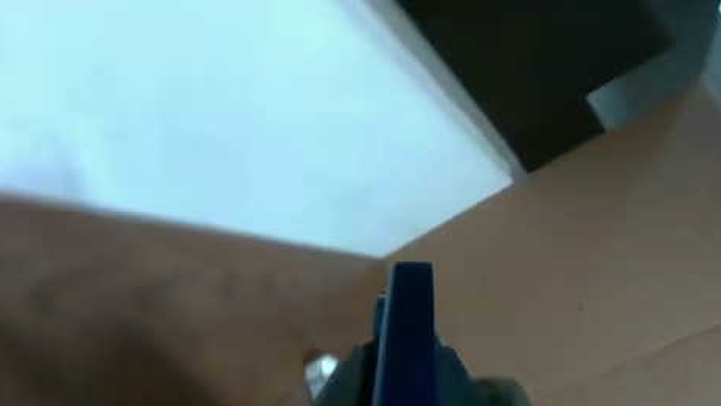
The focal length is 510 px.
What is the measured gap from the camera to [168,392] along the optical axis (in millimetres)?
535

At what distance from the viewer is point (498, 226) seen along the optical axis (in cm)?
104.9

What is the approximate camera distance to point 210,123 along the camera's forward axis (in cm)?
51.9

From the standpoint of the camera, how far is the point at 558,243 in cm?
97.5

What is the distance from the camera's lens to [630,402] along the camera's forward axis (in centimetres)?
86.4

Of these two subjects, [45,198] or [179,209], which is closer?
[45,198]

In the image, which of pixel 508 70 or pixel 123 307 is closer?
pixel 123 307

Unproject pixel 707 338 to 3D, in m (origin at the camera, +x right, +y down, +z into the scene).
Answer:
(0.599, 0.234, 0.818)

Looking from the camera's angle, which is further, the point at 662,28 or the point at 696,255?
the point at 696,255

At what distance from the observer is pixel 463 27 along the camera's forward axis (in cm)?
60.6

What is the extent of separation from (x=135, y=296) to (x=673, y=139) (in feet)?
3.00

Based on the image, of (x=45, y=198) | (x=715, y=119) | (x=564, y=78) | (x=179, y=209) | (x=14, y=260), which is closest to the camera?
(x=14, y=260)

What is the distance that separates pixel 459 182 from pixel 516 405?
68.4 centimetres

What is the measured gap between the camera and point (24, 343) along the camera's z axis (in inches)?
17.53

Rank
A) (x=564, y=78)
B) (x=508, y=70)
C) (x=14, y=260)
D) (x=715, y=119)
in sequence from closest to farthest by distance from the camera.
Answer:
1. (x=14, y=260)
2. (x=508, y=70)
3. (x=564, y=78)
4. (x=715, y=119)

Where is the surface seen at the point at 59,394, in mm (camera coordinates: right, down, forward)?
(-251, 160, 447)

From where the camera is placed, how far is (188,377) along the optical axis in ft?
1.85

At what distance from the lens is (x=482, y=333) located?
102.7cm

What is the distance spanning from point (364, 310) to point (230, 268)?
0.35m

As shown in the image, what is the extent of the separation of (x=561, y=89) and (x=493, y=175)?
8.13 inches

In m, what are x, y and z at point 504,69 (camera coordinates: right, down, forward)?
(0.210, -0.195, 0.716)

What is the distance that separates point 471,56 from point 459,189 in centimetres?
34.0

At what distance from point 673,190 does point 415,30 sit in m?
0.62
